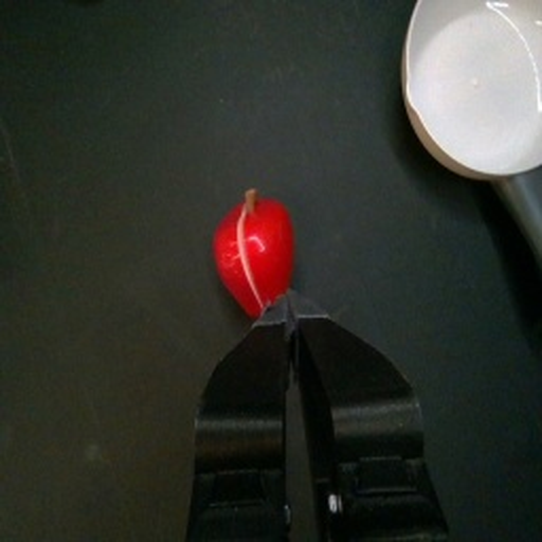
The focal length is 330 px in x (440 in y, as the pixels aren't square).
From the look of it, the dish at (x=479, y=87) is 237 millimetres from the camera.
The distance between the lens and point (x=87, y=517) is 241 millimetres.
From the viewpoint of this photo, the apple at (x=255, y=248) is 204 millimetres away.
